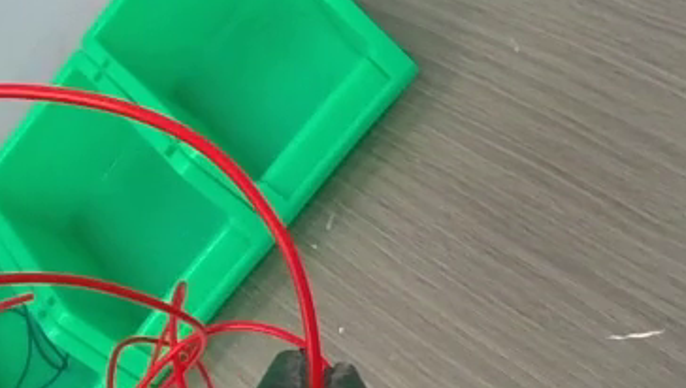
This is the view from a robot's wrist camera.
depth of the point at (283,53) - 21.7 in
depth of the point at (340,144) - 18.3 in
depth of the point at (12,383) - 22.0 in
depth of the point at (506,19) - 19.0 in
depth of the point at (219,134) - 21.7 in
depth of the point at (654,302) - 15.3 in
